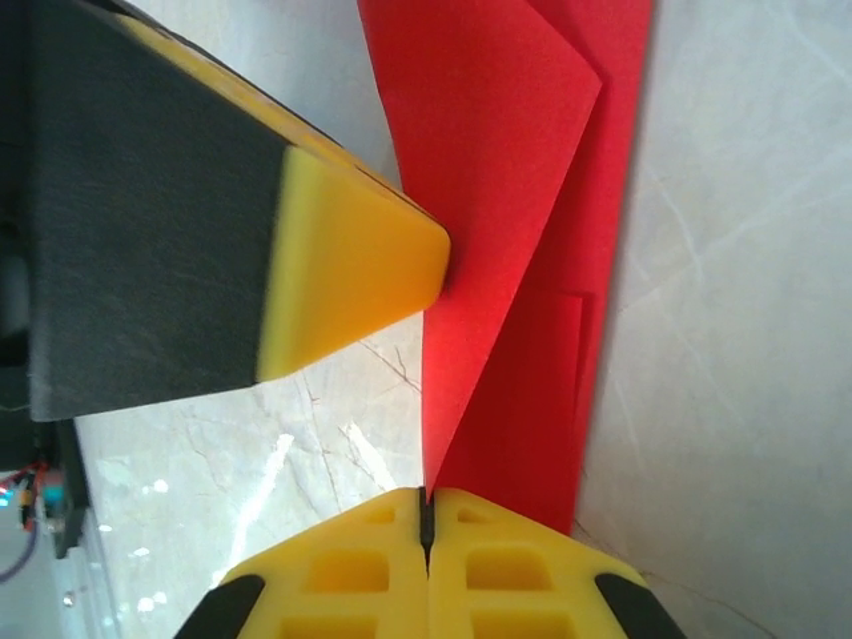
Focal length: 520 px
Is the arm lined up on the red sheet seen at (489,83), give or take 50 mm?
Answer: No
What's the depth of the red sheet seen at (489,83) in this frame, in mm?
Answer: Roughly 97 mm
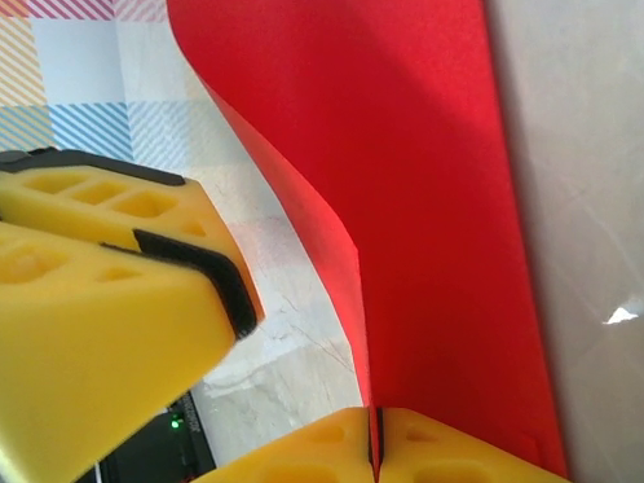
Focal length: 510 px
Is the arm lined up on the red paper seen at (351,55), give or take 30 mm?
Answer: No
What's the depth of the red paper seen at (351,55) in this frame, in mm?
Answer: Roughly 91 mm
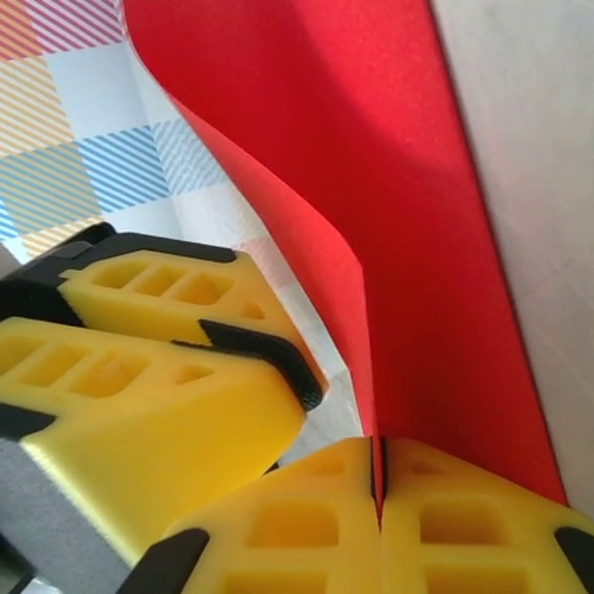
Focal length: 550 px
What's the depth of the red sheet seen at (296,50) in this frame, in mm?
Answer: Roughly 87 mm
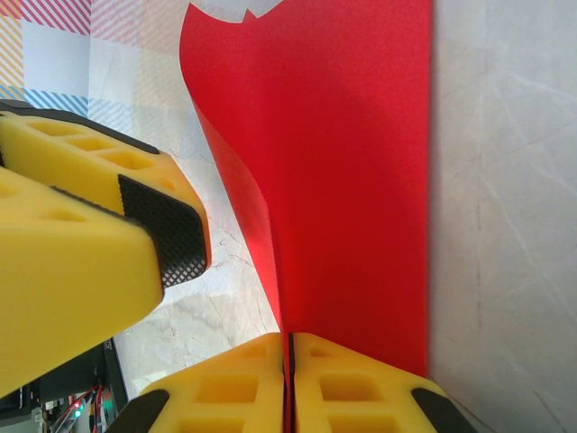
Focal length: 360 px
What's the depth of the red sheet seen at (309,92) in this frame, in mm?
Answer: Roughly 96 mm
